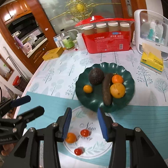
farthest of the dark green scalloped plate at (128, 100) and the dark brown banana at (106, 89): The dark brown banana
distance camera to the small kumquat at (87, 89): 29.9 cm
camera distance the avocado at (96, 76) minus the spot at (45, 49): -115.9 cm
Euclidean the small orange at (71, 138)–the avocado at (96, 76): 23.3 cm
